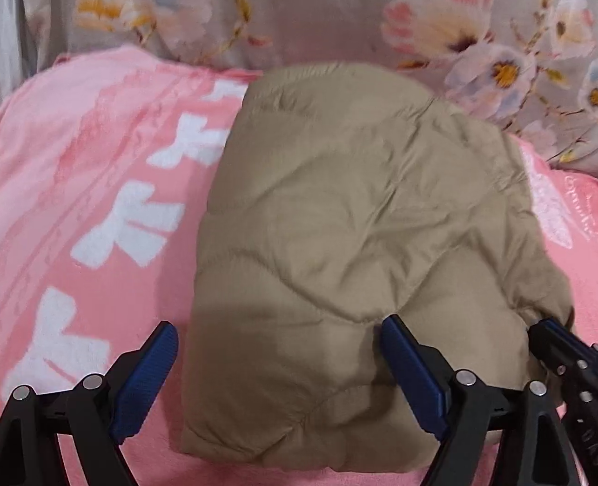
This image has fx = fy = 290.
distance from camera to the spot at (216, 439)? 11.3 centimeters
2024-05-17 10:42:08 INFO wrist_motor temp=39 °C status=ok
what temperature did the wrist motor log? the wrist motor logged 39 °C.
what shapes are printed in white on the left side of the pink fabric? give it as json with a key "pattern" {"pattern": "bows"}
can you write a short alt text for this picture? a puffy tan fabric bundle rests on a pink printed cloth, with black and blue gripper fingers in front.
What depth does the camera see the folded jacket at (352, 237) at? 13.3 centimeters
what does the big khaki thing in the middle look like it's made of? it looks like it's made of soft, wrinkled fabric, maybe a smooth synthetic one.
